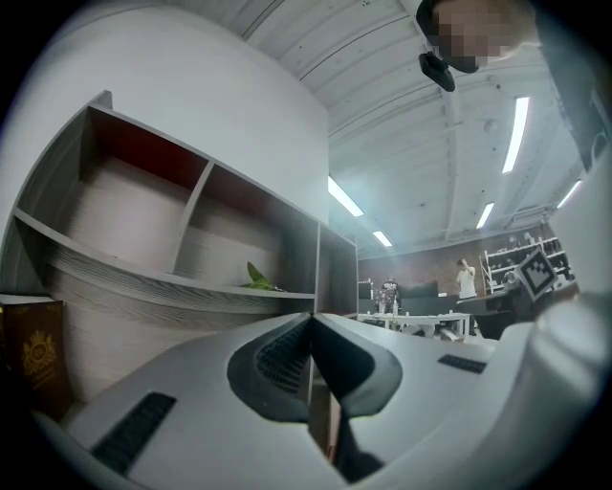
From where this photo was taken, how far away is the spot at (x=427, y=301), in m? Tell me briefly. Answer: From the lens, the spot at (x=427, y=301) is about 1.599 m away.
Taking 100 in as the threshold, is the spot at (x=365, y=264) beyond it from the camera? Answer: Yes
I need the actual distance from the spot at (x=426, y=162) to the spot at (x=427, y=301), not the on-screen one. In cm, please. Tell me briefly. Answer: Between the spot at (x=426, y=162) and the spot at (x=427, y=301), the distance is 206.7 cm.
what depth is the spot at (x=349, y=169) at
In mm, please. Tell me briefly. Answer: The depth of the spot at (x=349, y=169) is 2064 mm.
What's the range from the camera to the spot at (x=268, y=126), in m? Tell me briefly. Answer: Along the camera's viewing axis, the spot at (x=268, y=126) is 0.529 m out.
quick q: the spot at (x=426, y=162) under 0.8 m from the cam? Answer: No
